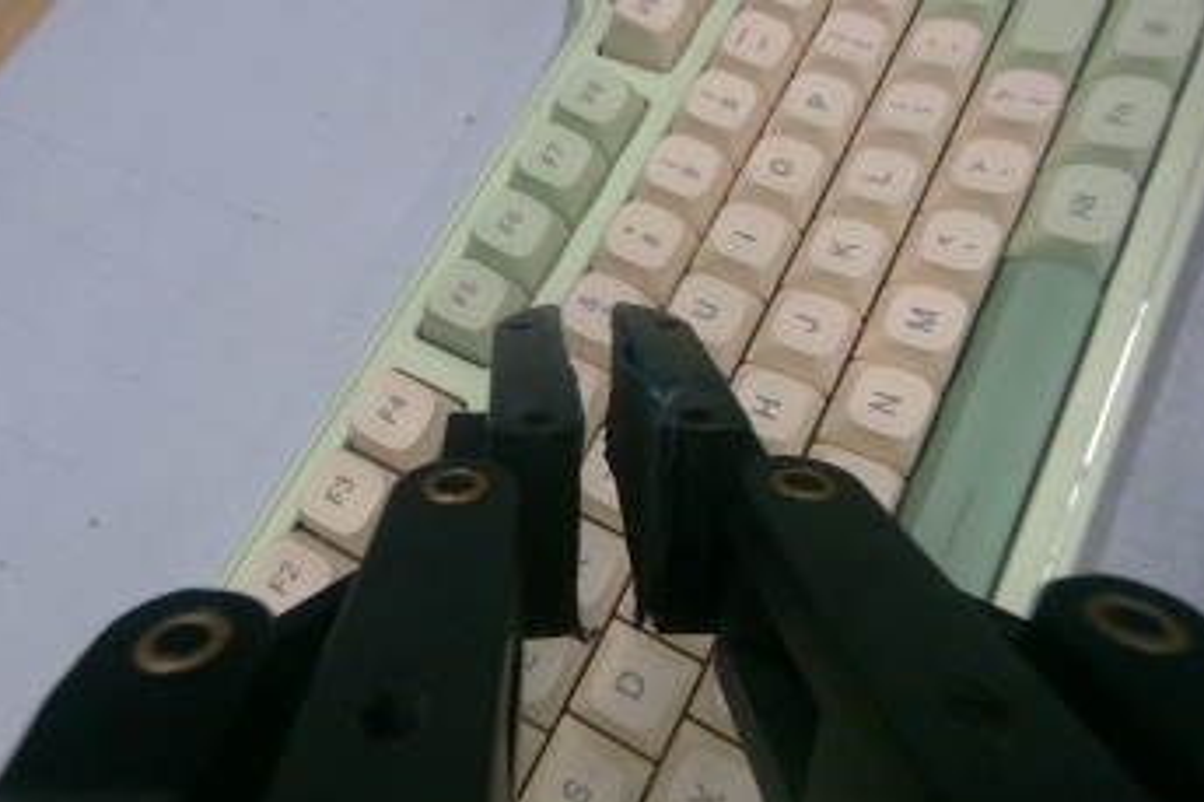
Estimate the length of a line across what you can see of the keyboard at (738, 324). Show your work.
Physical size ≈ 13.9 cm
Edges: (487, 170), (1084, 536)
Apparent size = √((1084 - 487)² + (536 - 170)²) = 700 px
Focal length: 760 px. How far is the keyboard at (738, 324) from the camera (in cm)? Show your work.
Distance from the camera = focal length × physical size / apparent size = 760 × 13.9 / 700 = 15.1 cm
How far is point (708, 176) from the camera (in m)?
0.161
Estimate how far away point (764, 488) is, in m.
0.078
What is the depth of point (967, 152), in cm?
15.4
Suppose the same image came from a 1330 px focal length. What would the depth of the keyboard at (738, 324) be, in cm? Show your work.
Distance from the camera = focal length × physical size / apparent size = 1330 × 13.9 / 700 = 26.4 cm
